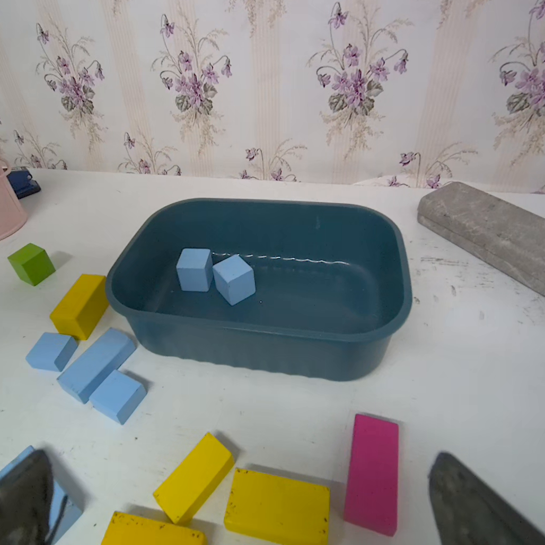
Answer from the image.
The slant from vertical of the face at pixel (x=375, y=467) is 86 deg.
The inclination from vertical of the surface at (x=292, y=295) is 87 deg.
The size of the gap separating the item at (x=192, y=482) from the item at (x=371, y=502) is 0.074m.
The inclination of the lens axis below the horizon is 40 deg.
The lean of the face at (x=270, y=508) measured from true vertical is 87 deg.
